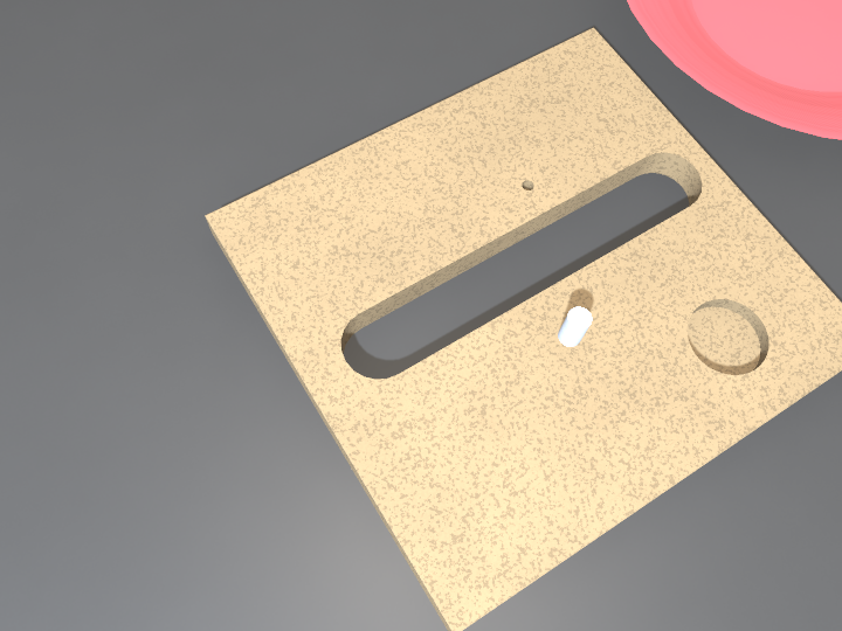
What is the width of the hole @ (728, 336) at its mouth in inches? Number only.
1.0
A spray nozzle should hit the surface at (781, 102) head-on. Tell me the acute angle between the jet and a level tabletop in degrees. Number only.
62
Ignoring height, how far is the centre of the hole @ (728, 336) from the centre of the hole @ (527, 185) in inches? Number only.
3.2
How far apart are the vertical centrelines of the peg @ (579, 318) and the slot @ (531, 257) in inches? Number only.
1.2
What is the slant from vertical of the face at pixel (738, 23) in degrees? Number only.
90
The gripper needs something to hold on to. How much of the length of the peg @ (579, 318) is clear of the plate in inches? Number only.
0.6
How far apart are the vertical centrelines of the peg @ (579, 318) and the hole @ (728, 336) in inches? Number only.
2.0
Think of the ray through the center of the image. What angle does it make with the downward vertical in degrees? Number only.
24
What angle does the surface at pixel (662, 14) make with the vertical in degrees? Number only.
62
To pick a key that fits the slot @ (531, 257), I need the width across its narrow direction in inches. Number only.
0.9
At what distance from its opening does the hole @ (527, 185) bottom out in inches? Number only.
0.2
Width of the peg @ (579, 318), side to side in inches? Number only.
0.3
